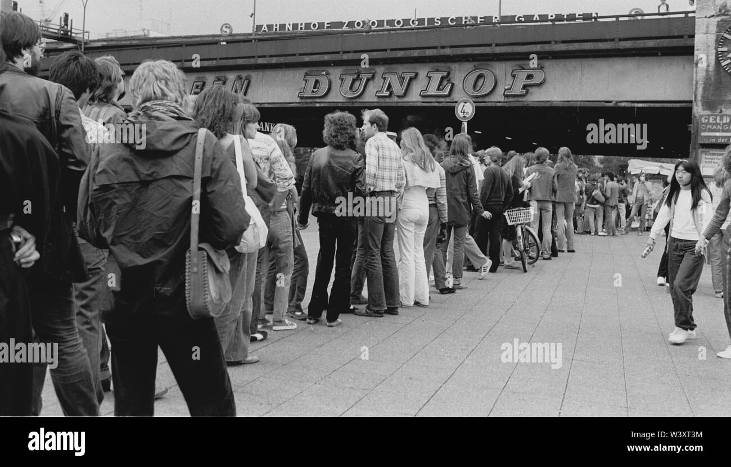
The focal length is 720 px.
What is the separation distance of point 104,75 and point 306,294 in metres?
4.95

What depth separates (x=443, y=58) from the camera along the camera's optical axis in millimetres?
27094

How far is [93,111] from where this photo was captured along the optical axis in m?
4.87

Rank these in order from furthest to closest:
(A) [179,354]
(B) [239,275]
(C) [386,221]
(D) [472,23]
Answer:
(D) [472,23]
(C) [386,221]
(B) [239,275]
(A) [179,354]

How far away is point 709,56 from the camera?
63.3 ft

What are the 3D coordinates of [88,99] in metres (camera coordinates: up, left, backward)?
(0.87, 1.80, -4.67)

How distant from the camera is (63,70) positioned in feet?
14.9

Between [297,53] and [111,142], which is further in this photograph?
[297,53]

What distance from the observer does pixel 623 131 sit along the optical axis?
3105cm

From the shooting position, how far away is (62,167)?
3.77 metres

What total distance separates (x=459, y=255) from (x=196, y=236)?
25.0 ft

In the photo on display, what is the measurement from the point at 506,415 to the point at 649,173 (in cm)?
3578

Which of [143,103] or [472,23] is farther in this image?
[472,23]

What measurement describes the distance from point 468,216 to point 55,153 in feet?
24.6

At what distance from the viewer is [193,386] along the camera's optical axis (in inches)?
121

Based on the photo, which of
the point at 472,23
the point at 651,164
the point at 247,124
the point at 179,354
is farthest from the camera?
the point at 651,164

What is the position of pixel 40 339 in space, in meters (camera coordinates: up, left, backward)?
(-0.51, 1.55, -3.43)

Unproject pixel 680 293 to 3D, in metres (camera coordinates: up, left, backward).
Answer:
(-0.58, -3.05, -6.96)

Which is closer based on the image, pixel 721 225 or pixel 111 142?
pixel 111 142

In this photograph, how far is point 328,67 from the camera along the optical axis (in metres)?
29.5

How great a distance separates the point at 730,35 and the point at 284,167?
1660 centimetres

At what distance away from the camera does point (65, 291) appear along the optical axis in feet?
11.4

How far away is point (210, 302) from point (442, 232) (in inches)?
266
